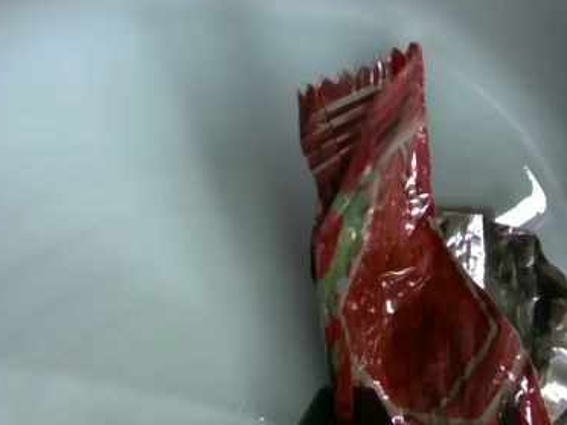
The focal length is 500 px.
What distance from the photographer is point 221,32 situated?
0.231 ft

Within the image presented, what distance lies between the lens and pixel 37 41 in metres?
0.066

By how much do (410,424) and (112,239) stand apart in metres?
0.063

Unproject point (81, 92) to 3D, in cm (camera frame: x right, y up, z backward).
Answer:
(-2.6, 1.6, -6.9)

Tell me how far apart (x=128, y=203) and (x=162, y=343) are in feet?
0.084

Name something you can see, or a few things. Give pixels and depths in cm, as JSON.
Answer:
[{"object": "red snack wrapper", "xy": [412, 328], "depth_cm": 9.1}]

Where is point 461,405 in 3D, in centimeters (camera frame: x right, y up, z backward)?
(3.4, -3.7, -9.0)

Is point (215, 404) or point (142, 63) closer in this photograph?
point (142, 63)

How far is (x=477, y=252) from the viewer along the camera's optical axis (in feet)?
0.304

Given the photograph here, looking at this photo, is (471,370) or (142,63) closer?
(142,63)

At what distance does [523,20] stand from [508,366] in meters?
0.062

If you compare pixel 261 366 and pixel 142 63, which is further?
pixel 261 366

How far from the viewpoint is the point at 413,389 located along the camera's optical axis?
9.1 centimetres

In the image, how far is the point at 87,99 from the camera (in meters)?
0.070

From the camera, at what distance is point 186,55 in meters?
0.070

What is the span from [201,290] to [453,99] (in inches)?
2.10

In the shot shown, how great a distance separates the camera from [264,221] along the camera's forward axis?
0.082 meters

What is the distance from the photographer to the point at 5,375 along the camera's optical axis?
0.083 meters
